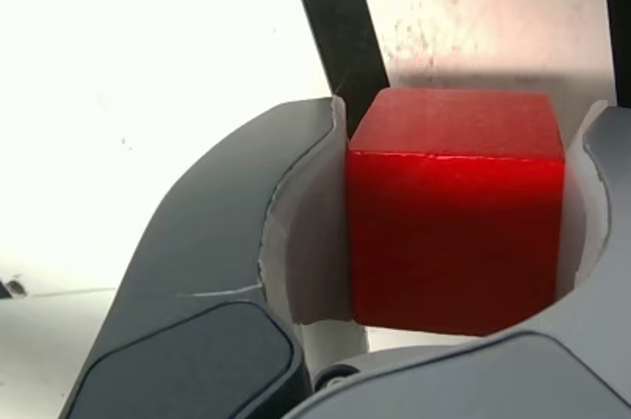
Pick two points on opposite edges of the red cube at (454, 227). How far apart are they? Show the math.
Real span ~ 5.3 cm
Endpoints: (454, 89), (454, 333)
Apparent span = 333 - 89 = 244 px
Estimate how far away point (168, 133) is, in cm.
20.4
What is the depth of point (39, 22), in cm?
19.2
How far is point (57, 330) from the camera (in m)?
0.27
